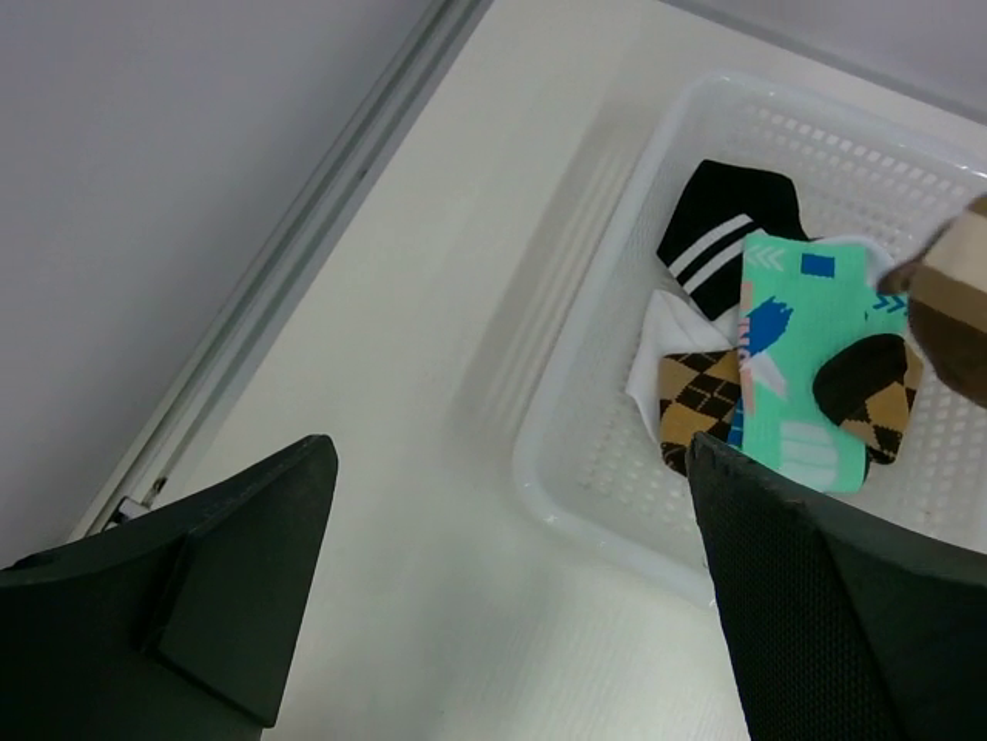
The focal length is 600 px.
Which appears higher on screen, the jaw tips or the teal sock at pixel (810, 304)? The teal sock at pixel (810, 304).
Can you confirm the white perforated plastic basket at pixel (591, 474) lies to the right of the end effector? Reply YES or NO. YES.
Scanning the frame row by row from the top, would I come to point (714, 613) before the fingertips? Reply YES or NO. NO.
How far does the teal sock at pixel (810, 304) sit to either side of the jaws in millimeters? 215 mm right.
